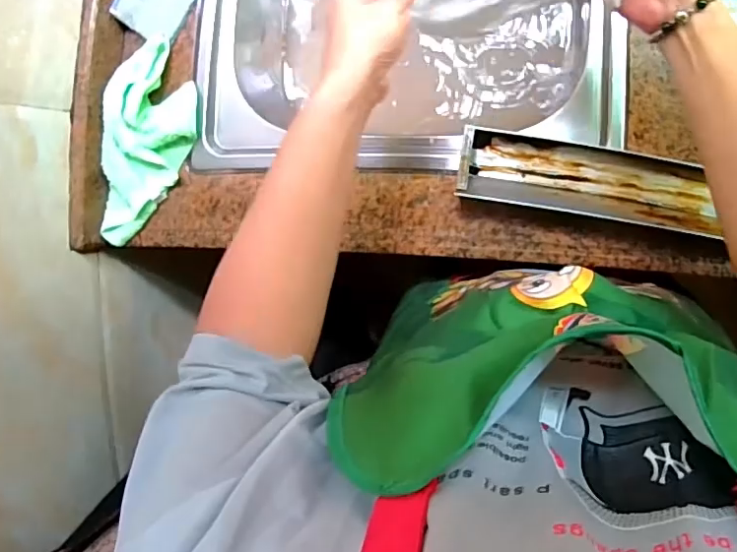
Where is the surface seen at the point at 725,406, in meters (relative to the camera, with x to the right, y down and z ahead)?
(0.161, 0.058, 0.234)

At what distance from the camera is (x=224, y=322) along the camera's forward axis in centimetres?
38.7

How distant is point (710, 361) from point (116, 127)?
0.619m

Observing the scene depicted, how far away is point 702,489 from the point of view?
19.7cm

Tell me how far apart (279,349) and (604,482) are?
22.2 cm

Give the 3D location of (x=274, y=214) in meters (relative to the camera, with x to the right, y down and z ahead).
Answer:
(-0.061, -0.040, 0.387)

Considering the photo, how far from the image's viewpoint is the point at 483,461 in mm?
233

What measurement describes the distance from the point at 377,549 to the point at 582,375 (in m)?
0.163

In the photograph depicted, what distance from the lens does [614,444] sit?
0.824 ft

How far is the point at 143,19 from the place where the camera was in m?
0.621

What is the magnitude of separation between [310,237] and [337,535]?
0.695ft

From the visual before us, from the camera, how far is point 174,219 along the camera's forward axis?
64.9cm

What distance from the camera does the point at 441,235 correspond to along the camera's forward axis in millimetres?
579

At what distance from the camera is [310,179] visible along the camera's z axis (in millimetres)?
387

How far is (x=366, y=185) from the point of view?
0.593m

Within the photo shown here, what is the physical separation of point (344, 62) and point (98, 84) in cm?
38.1

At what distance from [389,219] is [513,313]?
0.208 meters

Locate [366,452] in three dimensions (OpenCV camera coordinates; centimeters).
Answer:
(-0.2, 7.8, 26.0)
